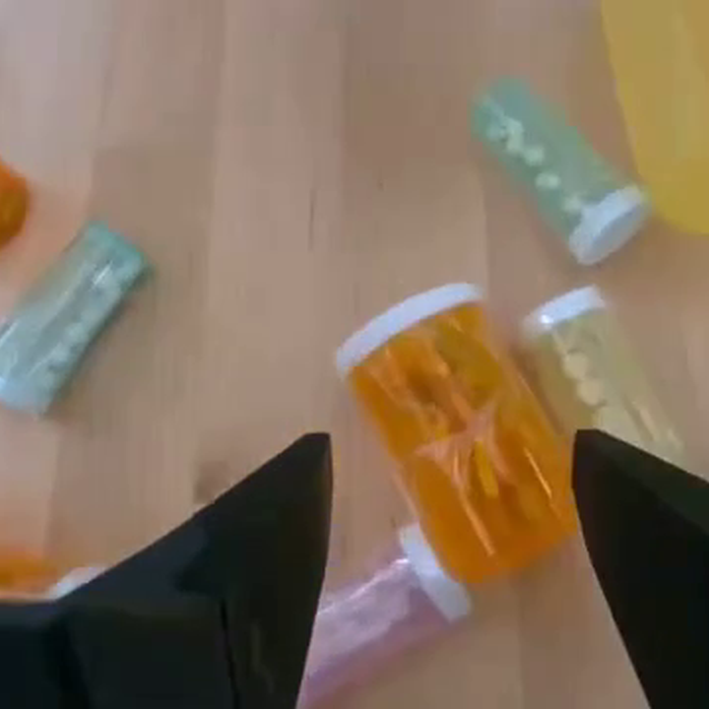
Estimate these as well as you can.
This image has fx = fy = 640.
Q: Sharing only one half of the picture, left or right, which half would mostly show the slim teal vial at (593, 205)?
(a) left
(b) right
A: (b) right
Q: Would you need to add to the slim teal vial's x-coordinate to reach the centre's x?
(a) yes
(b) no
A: (b) no
